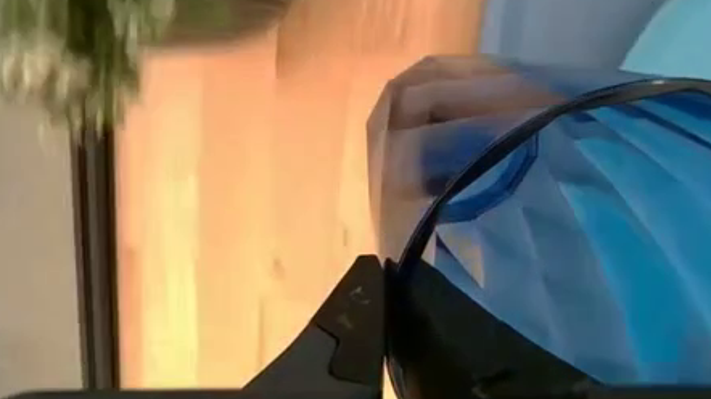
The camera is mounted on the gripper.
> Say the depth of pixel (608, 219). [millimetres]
about 144 mm
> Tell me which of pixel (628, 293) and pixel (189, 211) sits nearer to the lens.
pixel (628, 293)
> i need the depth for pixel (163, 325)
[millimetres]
about 369 mm
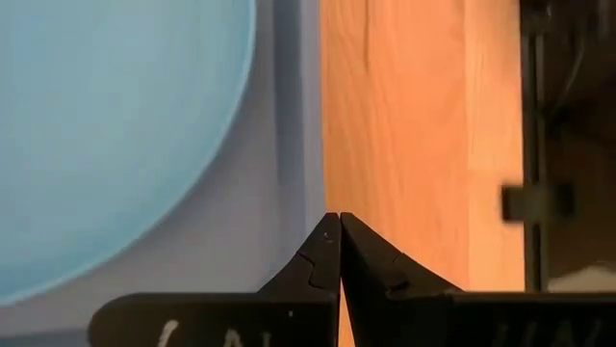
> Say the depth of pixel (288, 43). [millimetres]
about 181 mm
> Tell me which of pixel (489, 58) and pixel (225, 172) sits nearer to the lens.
pixel (225, 172)
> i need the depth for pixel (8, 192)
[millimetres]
about 144 mm
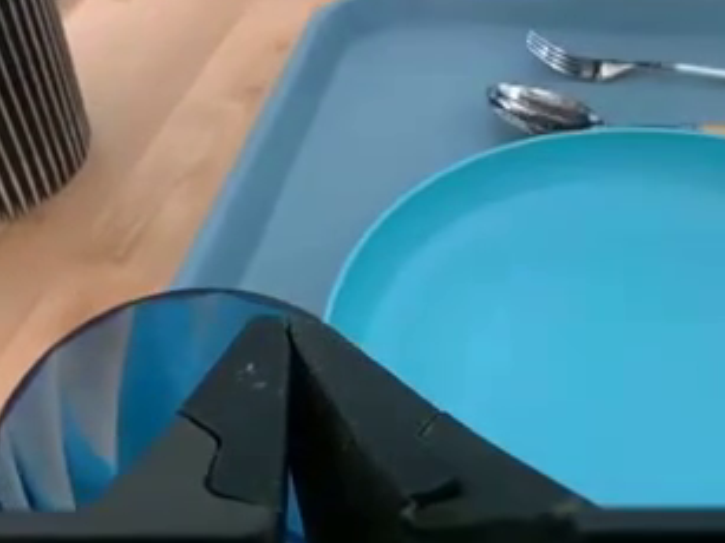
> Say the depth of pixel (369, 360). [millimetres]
about 92 mm
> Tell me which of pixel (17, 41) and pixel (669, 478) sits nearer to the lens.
pixel (669, 478)
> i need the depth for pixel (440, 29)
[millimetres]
about 488 mm
